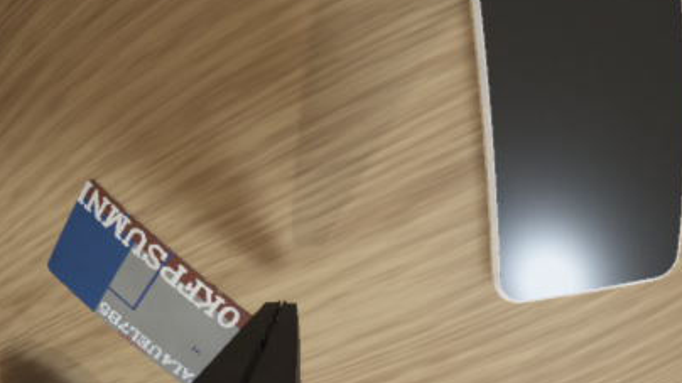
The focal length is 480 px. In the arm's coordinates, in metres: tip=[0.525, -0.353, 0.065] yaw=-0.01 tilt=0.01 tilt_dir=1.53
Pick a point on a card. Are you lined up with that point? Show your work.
Card: at (142, 287)
Where the gripper would land: (294, 283)
Gap right in the picture ≈ -0.063 m
Gap up in the picture ≈ -0.005 m
Picture right, in the arm's axes = (cos(yaw), sin(yaw)) = (cos(-0.01), sin(-0.01)) = (1.000, -0.010)
Picture up, in the arm's axes = (-sin(yaw), cos(yaw)) = (0.010, 1.000)
Move = gap right × picture right + gap up × picture up = -0.063 × (1.000, -0.010) + (-0.005) × (0.010, 1.000) = (-0.063, -0.004) m
Target = tip + move = (0.525, -0.353) + (-0.063, -0.004) = (0.462, -0.357) m
Distance to move = √((-0.063)² + (-0.004)²) = 0.063 m
Lined up (within 0.02 m)? 0.063 ≥ 0.02, so no
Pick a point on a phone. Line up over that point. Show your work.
Phone: at (576, 66)
Where the gripper would land: (294, 283)
Gap right in the picture ≈ 0.090 m
Gap up in the picture ≈ 0.076 m
Picture right, in the arm's axes = (cos(yaw), sin(yaw)) = (cos(-0.01), sin(-0.01)) = (1.000, -0.010)
Picture up, in the arm's axes = (-sin(yaw), cos(yaw)) = (0.010, 1.000)
Move = gap right × picture right + gap up × picture up = 0.090 × (1.000, -0.010) + 0.076 × (0.010, 1.000) = (0.091, 0.075) m
Target = tip + move = (0.525, -0.353) + (0.091, 0.075) = (0.616, -0.278) m
Distance to move = √(0.091² + 0.075²) = 0.118 m
Lined up before moving (within 0.02 m)? 0.118 ≥ 0.02, so no
